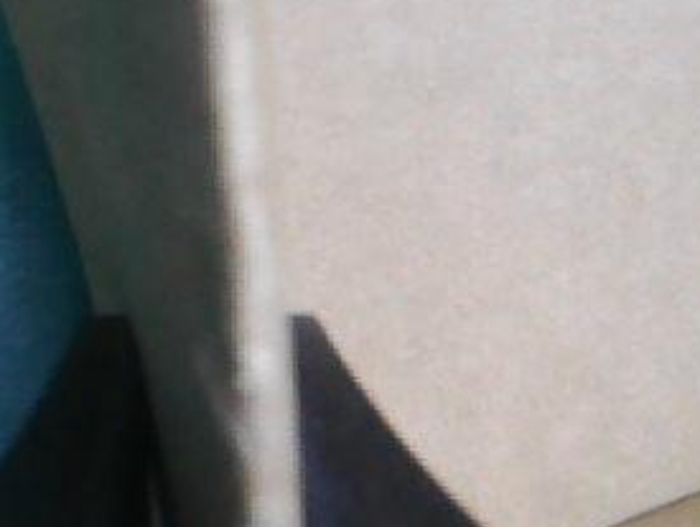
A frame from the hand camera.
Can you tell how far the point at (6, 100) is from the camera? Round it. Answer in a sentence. The point at (6, 100) is at a depth of 9in.
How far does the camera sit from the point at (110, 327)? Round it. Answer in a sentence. Seen from the camera, the point at (110, 327) lies at a depth of 4in.
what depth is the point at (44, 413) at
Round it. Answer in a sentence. The range from the camera to the point at (44, 413) is 4in.
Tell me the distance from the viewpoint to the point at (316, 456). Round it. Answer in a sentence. The point at (316, 456) is at a depth of 4in.
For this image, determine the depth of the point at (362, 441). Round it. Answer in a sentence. The range from the camera to the point at (362, 441) is 4in.
